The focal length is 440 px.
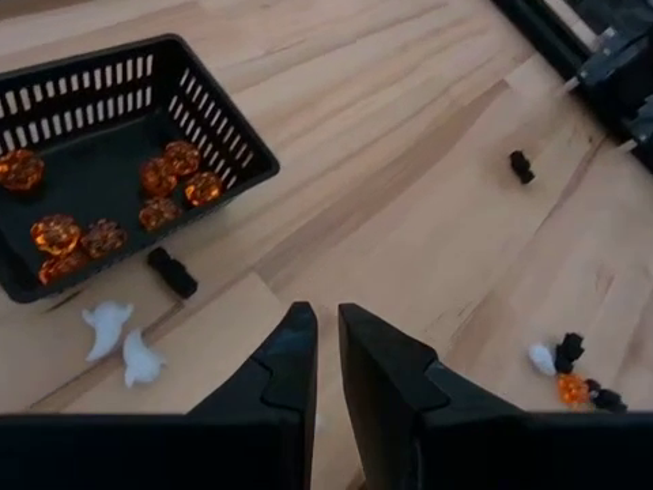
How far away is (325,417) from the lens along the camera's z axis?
0.882 feet

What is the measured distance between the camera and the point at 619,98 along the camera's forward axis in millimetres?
590

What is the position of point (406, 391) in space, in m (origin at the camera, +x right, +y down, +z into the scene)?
(0.011, 0.021, 0.065)

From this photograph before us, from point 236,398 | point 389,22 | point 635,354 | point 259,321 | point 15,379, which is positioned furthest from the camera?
point 389,22

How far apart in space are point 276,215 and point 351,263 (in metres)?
0.065

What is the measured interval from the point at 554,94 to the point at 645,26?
139mm

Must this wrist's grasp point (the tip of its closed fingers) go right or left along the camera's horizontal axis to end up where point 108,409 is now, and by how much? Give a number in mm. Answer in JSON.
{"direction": "left", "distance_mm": 114}

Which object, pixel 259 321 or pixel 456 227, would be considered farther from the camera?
pixel 456 227

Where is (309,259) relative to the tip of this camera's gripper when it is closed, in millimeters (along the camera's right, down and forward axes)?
(-14, -10, 202)

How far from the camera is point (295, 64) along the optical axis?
0.390 m

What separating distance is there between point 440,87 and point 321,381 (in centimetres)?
34.4

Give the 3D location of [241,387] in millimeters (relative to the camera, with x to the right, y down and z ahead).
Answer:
(-12, 21, 63)

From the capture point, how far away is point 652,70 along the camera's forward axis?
1.834 feet

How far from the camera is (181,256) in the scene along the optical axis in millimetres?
269

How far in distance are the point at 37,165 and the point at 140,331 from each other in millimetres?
111

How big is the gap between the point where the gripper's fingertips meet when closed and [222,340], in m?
0.166

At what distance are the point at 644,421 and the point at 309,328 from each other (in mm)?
58

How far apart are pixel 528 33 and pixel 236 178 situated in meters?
0.536

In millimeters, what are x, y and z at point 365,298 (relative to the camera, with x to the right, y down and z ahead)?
(27, 39, 319)

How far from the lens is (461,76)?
0.505m

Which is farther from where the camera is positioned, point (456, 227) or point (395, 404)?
point (456, 227)

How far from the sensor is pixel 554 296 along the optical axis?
417 millimetres

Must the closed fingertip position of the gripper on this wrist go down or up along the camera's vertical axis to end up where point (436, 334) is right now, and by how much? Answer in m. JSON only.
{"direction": "down", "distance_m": 0.047}

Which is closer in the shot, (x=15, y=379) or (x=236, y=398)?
(x=236, y=398)

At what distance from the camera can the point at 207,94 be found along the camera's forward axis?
273 mm

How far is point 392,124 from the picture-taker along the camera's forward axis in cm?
41.5

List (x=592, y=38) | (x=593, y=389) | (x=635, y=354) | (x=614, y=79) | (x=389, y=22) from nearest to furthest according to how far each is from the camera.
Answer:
(x=593, y=389)
(x=635, y=354)
(x=389, y=22)
(x=614, y=79)
(x=592, y=38)
